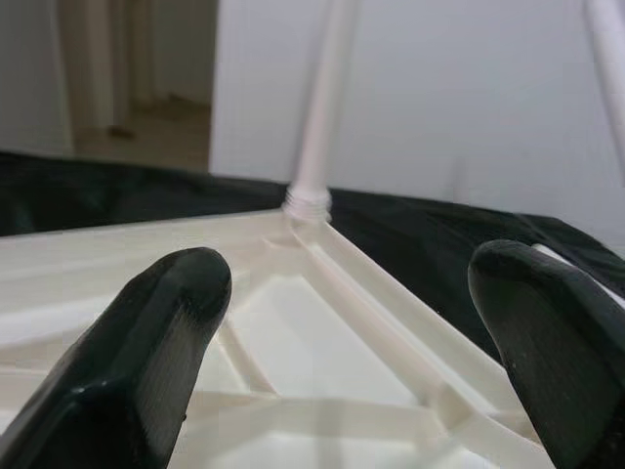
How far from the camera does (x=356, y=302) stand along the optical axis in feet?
1.22

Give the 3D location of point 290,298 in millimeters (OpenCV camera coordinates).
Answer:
(-26, 59, 376)

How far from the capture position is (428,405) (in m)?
0.28

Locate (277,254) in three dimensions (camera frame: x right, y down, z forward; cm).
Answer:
(-4.3, 2.0, 41.7)

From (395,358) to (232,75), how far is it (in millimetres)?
436

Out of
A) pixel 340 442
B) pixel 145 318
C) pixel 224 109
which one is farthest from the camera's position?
pixel 224 109

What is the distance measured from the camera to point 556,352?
7.0 cm

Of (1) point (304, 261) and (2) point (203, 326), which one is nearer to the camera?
(2) point (203, 326)

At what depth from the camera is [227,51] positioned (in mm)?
538

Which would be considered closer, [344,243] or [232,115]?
[344,243]

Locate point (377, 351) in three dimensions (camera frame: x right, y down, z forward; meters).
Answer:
(0.048, 0.095, 0.328)

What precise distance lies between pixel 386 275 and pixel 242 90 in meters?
0.35

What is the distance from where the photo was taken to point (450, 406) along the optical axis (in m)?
0.28

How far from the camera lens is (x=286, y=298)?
1.231 ft

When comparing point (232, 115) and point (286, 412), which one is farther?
point (232, 115)

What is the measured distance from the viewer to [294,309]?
0.36 metres

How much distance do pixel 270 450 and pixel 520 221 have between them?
585 mm

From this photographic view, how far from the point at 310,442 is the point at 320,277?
0.569 feet

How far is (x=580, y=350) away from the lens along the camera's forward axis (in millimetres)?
65

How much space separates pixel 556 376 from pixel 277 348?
267 mm

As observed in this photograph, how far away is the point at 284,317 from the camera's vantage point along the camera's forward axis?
35.4 cm

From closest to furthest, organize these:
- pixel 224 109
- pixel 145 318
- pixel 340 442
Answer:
1. pixel 145 318
2. pixel 340 442
3. pixel 224 109
